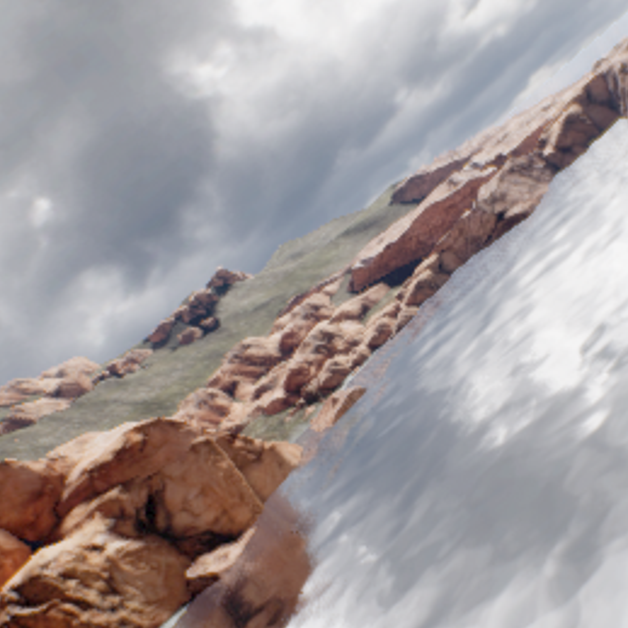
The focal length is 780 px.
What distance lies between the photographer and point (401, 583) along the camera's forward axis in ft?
179

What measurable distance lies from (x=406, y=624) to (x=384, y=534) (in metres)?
15.7

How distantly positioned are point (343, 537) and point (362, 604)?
604 inches

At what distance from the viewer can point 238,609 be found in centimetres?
7782

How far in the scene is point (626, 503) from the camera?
41.1 meters

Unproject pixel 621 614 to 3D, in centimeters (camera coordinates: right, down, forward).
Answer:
(1447, 1418, 3405)

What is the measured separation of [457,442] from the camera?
69648 millimetres

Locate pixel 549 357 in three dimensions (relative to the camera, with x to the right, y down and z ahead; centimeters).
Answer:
(2209, 424, 6982)

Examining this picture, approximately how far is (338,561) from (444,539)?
1565 cm

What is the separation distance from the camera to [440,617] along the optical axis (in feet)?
153

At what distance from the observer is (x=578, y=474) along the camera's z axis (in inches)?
1888

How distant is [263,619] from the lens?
70.3 metres

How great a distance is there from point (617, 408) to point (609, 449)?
16.0 ft

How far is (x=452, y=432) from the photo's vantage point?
72934mm

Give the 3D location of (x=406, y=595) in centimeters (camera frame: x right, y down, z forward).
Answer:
(656, 1966, 5245)

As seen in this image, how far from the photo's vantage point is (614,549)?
38502 mm
